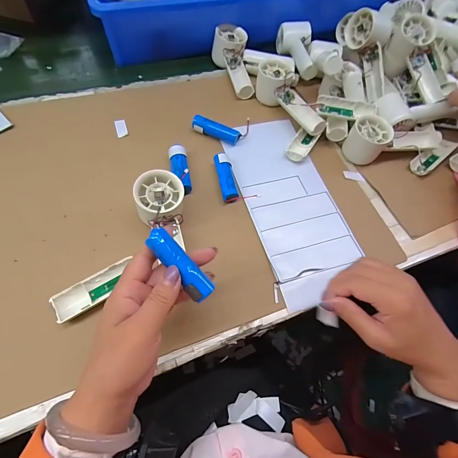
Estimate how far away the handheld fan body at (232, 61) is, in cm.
53.7
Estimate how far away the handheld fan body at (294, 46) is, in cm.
55.6
